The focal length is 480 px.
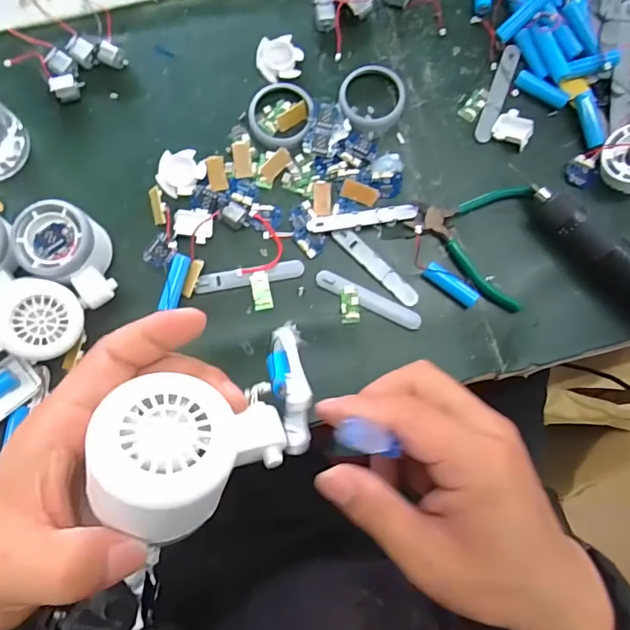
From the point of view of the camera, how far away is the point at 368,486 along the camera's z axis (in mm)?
226

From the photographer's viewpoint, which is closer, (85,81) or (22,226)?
(22,226)

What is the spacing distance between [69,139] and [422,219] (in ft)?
1.06

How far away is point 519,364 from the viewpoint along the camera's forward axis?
40.9cm

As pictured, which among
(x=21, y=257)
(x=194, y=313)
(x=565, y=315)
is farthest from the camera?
(x=565, y=315)

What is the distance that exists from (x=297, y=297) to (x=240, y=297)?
48 mm

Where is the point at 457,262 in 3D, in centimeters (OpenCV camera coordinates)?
(12.4, -4.5, 41.9)

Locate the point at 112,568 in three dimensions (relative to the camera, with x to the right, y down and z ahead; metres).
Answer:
(-0.078, 0.098, 0.187)

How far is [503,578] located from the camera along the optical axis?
0.695 feet

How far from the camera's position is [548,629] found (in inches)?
8.70

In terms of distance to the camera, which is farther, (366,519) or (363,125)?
(363,125)

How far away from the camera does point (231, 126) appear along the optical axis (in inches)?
17.02

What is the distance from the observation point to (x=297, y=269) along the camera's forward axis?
0.41 metres

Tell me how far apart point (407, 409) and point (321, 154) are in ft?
0.89

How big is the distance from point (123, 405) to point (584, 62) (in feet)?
1.52

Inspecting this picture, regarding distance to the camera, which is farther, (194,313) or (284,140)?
(284,140)

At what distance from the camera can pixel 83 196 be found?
42.3cm

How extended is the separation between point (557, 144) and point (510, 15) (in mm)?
126

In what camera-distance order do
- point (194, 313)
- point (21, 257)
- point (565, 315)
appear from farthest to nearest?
point (565, 315) > point (21, 257) > point (194, 313)

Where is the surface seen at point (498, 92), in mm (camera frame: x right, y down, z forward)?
(166, -202, 436)

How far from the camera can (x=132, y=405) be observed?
19.5 cm

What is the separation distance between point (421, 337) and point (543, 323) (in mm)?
107

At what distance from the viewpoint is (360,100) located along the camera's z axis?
0.44 meters
